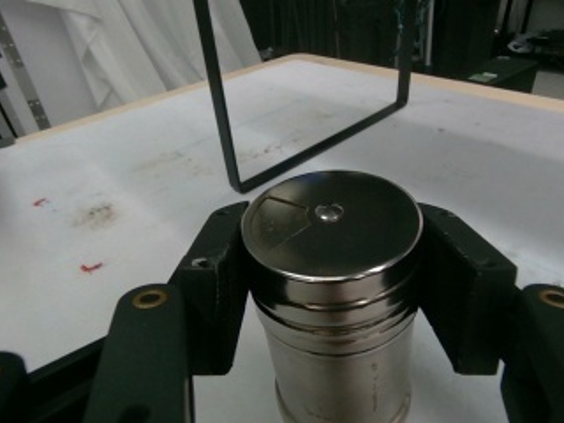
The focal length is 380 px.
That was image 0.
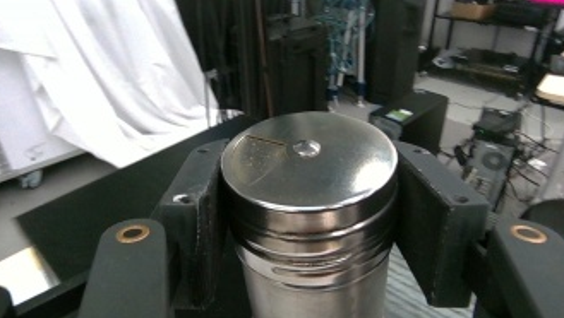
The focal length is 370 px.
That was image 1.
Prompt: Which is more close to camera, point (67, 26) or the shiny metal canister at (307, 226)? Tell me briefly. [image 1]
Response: The shiny metal canister at (307, 226) is in front.

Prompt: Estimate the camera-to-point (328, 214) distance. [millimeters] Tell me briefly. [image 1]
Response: The depth is 66 millimetres.

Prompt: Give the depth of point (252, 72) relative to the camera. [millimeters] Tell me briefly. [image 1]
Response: Roughly 1385 millimetres.

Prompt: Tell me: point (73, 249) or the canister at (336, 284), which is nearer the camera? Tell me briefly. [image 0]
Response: Should be the canister at (336, 284).

